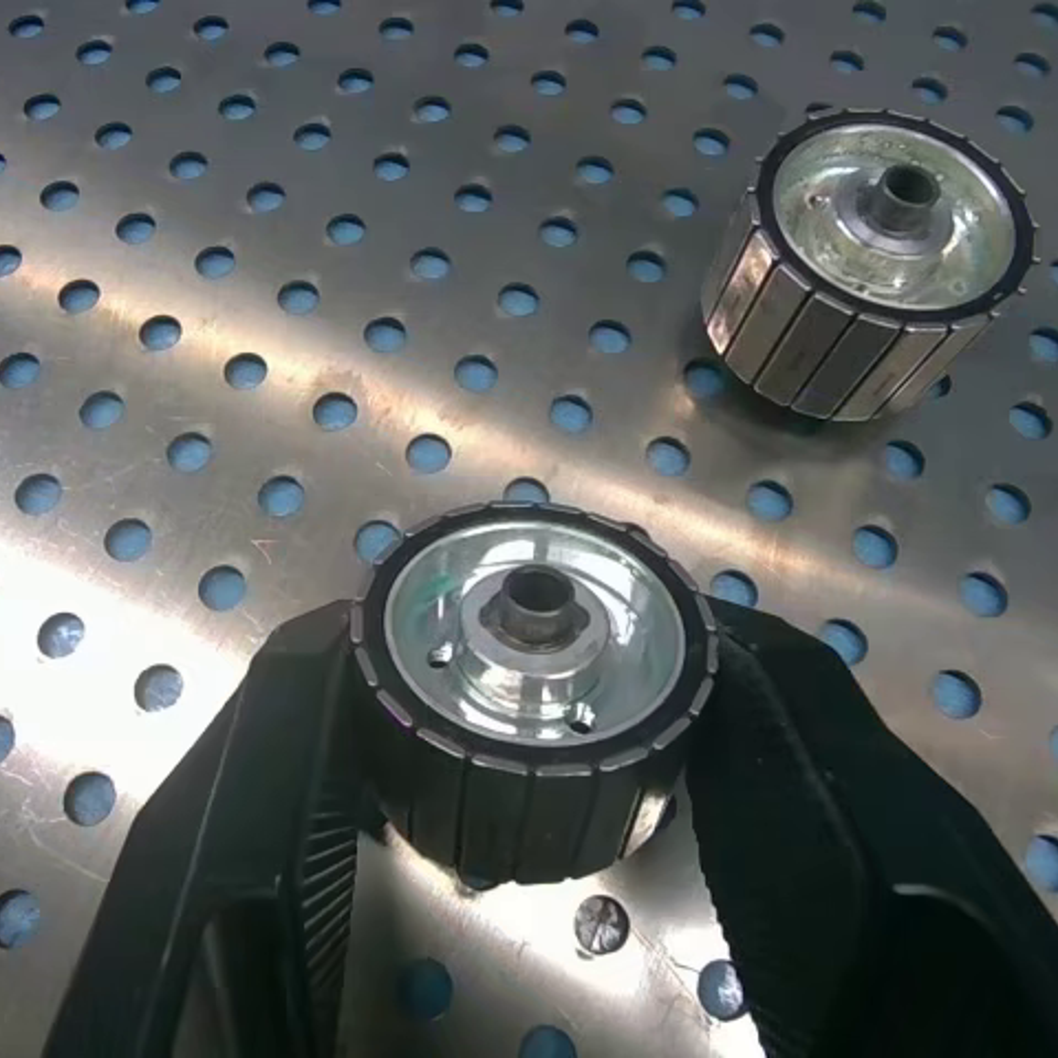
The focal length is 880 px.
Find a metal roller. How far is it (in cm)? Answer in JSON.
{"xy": [880, 236], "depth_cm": 11.5}
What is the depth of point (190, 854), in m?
0.061
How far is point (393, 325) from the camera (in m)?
0.142
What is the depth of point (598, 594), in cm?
9.2
